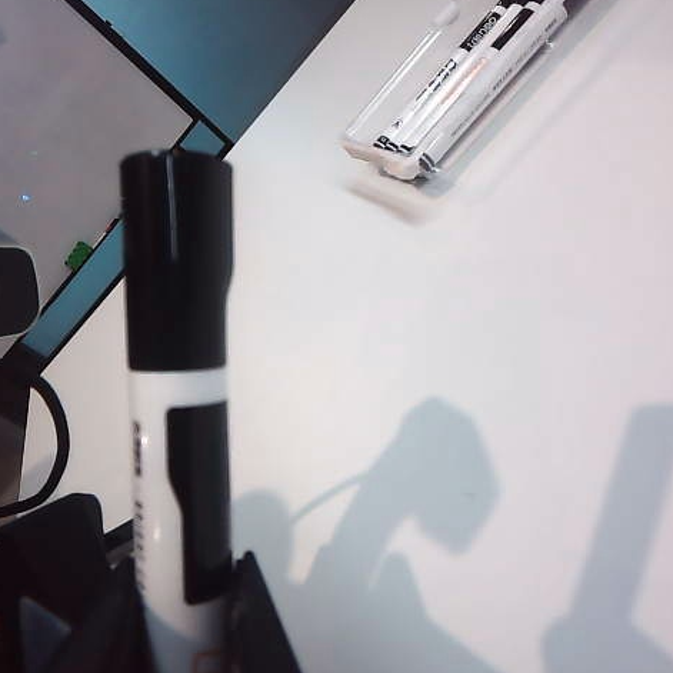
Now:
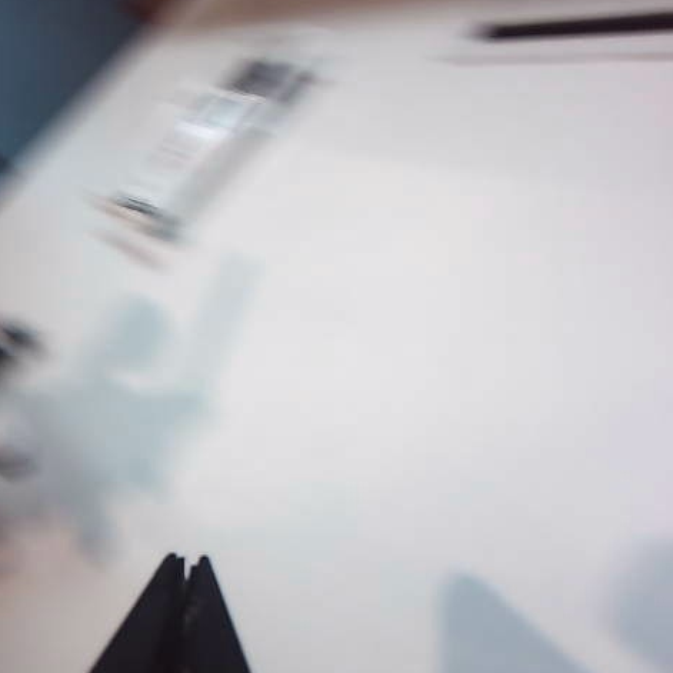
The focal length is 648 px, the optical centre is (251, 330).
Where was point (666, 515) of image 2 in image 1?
out of view
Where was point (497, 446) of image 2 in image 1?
out of view
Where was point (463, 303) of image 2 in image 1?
out of view
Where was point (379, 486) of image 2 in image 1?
out of view
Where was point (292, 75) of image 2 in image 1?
out of view
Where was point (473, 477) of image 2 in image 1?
out of view
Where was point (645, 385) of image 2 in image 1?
out of view
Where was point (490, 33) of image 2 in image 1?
out of view
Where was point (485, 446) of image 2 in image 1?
out of view
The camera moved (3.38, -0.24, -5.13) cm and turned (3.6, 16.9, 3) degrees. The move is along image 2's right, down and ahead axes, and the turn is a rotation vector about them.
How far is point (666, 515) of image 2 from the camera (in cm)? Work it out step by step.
In image 1: out of view, so can't triangulate
Depth: about 17.4 cm
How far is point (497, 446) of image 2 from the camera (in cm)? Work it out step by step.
In image 1: out of view, so can't triangulate
Depth: about 21.5 cm
